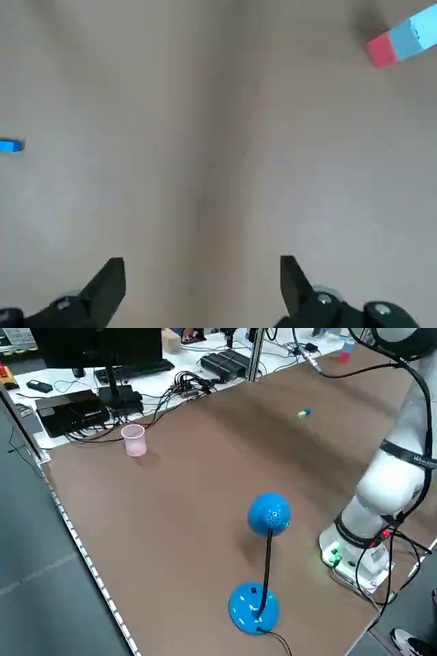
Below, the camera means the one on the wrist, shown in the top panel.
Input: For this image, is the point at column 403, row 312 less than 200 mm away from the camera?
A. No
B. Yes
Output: B. Yes
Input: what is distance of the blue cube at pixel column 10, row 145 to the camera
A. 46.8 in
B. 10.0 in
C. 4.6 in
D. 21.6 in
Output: D. 21.6 in
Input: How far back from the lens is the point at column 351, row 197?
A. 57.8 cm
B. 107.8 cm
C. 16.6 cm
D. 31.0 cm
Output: A. 57.8 cm
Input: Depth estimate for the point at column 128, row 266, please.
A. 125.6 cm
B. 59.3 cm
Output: B. 59.3 cm
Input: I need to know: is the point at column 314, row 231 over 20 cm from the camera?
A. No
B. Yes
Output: B. Yes
